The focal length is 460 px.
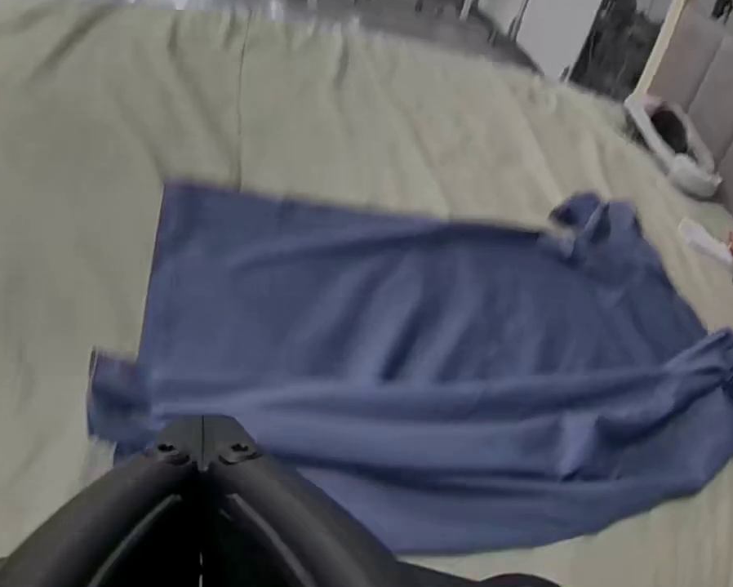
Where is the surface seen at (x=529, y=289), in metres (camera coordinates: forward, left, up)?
(0.431, -0.154, 0.000)

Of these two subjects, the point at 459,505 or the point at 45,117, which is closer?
the point at 459,505

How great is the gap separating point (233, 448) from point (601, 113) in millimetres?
1125

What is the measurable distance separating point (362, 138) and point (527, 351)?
29.1 cm

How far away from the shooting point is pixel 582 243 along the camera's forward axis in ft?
1.618

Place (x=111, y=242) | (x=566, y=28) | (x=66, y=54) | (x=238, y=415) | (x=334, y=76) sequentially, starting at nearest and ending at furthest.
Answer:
(x=238, y=415) < (x=111, y=242) < (x=66, y=54) < (x=334, y=76) < (x=566, y=28)

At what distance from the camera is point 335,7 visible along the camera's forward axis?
2.692 m

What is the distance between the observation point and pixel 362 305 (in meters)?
0.343

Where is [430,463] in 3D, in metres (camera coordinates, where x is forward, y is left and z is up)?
(0.275, -0.043, -0.101)

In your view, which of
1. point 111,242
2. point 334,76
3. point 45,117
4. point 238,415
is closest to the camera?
point 238,415

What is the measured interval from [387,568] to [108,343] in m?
0.243

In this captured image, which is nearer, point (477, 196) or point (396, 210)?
point (396, 210)

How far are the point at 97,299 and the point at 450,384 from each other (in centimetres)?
24.5

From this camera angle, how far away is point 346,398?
283 millimetres

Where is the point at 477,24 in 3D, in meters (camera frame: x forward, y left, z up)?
(3.420, -1.061, 2.111)

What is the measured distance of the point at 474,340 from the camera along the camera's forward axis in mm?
364

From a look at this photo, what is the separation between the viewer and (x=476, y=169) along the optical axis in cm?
55.4

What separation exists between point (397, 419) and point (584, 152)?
649 millimetres

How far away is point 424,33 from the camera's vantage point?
278.7 centimetres

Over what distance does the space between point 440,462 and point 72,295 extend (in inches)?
10.12

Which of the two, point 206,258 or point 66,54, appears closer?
point 206,258

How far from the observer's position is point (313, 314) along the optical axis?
12.67 inches

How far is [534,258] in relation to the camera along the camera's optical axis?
18.37 inches
